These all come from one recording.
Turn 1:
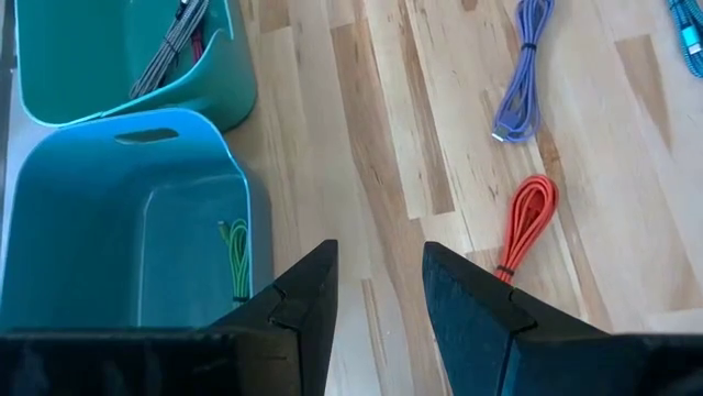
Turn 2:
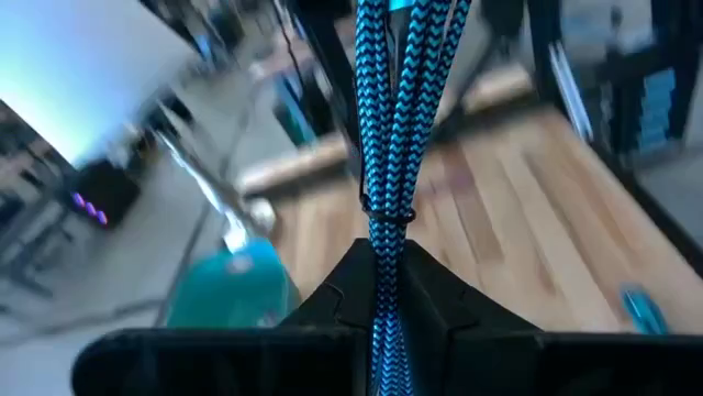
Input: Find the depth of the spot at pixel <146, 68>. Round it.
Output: 48cm
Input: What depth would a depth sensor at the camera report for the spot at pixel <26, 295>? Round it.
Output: 305cm
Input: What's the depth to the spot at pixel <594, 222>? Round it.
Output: 49cm
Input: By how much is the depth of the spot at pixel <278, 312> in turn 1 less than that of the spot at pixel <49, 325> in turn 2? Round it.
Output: 254cm
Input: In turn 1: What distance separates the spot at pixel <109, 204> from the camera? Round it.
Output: 36cm
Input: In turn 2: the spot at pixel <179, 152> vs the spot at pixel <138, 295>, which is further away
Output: The spot at pixel <138, 295>
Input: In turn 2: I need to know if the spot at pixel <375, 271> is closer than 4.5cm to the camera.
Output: No
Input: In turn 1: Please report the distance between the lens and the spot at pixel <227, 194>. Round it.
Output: 38cm
